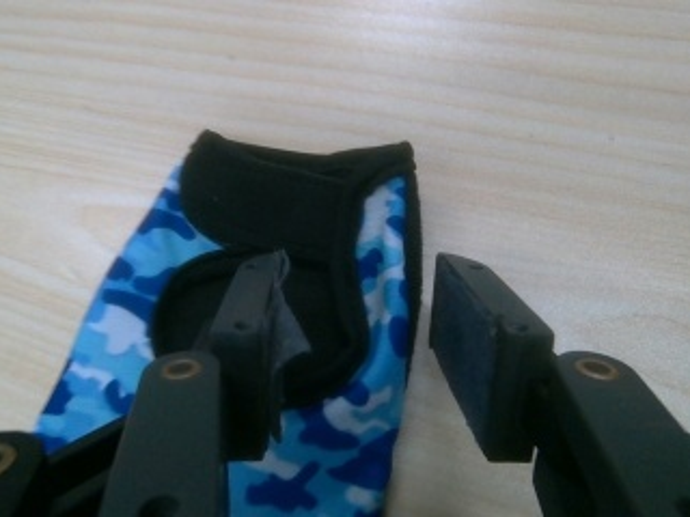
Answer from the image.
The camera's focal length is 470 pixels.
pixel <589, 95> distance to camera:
15.1 cm
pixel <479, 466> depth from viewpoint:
11.6 cm
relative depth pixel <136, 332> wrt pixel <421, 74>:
-5.0 cm
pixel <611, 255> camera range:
13.3 cm
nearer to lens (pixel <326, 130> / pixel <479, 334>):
pixel <479, 334>
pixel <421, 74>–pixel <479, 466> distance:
11.8 cm
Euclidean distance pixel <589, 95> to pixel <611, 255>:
5.3 cm
